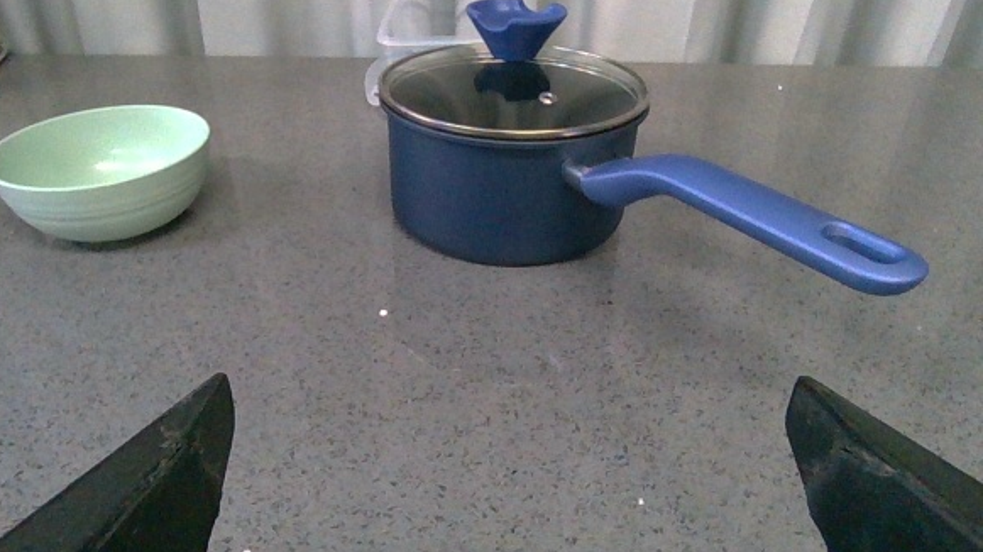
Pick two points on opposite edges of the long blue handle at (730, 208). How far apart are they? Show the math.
Actual size: about 15.9 cm
Edges: (598, 164), (925, 273)
Size in the image = sqrt((925 - 598)^2 + (273 - 164)^2) = 345 px
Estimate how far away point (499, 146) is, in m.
0.369
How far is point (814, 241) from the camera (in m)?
0.258
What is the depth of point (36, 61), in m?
0.809
